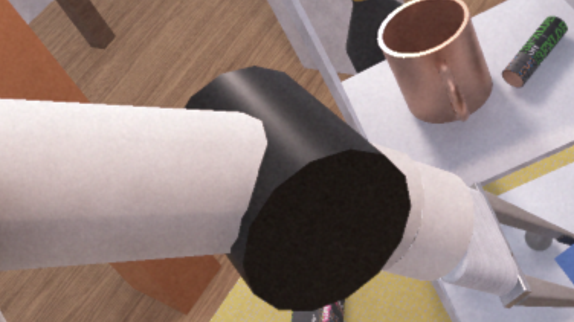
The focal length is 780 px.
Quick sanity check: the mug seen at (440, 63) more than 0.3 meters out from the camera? Yes.
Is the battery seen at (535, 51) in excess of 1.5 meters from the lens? No.
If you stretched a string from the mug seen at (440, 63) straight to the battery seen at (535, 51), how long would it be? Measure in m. About 0.098 meters.
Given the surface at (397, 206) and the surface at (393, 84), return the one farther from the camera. The surface at (393, 84).
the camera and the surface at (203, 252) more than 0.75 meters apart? No.
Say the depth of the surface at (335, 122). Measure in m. About 0.405 meters.
